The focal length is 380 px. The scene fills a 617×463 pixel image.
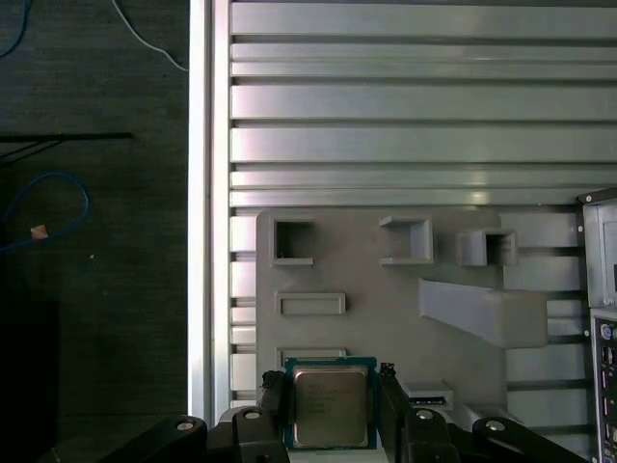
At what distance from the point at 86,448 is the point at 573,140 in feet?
4.600

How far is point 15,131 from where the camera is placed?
1.200m

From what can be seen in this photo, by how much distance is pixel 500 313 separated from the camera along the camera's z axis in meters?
0.195

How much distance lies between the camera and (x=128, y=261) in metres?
1.175

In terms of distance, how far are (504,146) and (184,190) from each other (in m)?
1.011

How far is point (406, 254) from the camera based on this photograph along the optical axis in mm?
335

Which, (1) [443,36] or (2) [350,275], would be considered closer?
(2) [350,275]

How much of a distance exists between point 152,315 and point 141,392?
0.757 feet

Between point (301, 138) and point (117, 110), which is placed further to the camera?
point (117, 110)

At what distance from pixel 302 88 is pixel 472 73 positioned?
161 millimetres

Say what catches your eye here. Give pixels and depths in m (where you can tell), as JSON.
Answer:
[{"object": "slatted aluminium table", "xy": [386, 96], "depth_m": 0.352}, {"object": "blue cable", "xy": [87, 201]}, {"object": "cpu", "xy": [330, 406], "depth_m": 0.149}, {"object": "grey plastic fixture", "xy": [386, 309], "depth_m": 0.332}]

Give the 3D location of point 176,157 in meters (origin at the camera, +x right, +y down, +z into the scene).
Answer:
(-0.408, -0.248, 1.195)

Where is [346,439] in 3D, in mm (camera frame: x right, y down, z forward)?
(16, 80, 150)

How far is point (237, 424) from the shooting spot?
0.103 metres

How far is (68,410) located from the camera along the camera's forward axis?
3.729ft

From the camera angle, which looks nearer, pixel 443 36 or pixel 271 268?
pixel 271 268

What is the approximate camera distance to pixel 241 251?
339 mm

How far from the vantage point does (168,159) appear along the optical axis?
1196 mm
